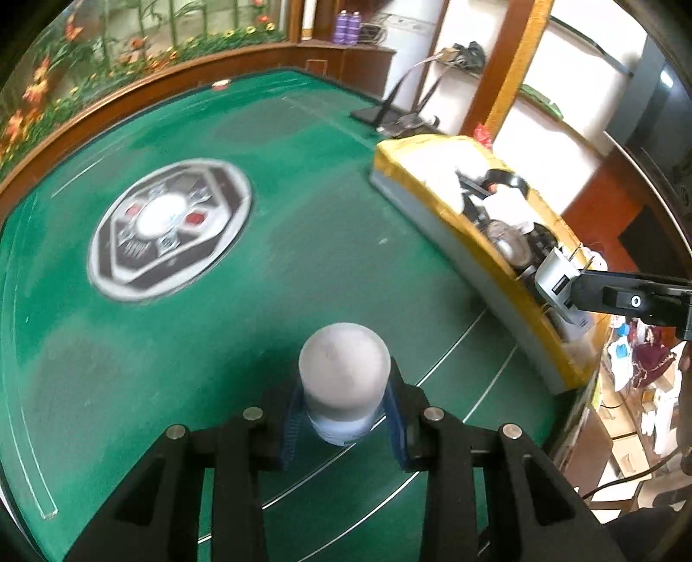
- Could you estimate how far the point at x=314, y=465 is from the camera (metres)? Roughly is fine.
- ~0.13 m
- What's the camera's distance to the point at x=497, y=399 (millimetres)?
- ~168 mm
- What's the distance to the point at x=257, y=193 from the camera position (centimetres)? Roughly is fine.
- ~24 cm
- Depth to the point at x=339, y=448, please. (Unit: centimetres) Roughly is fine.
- ~14 cm
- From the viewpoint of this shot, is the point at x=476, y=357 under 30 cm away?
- Yes
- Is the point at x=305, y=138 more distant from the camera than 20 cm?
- Yes
